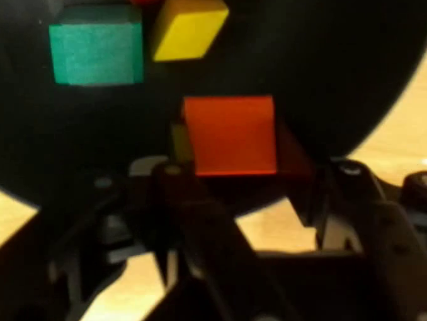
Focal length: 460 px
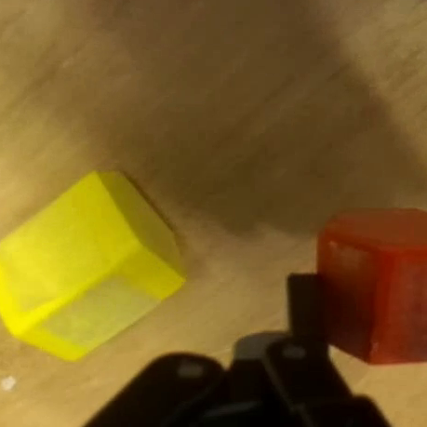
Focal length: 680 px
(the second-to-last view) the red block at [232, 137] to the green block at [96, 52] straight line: 5.7 cm
